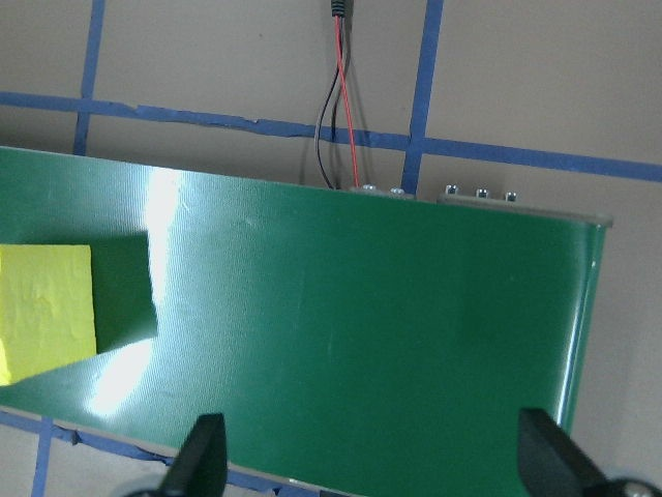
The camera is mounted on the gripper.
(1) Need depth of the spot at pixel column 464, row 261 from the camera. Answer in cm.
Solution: roughly 23.2 cm
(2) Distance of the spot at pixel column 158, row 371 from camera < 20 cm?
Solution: no
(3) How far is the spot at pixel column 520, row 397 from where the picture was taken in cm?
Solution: roughly 22.9 cm
